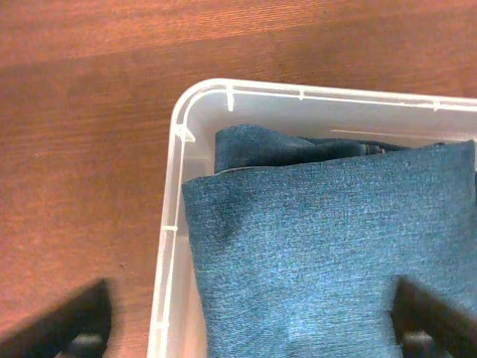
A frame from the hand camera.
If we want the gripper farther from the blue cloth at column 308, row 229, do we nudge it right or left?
Left
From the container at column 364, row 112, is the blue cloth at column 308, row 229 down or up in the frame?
Down
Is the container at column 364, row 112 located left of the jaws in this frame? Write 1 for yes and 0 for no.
0
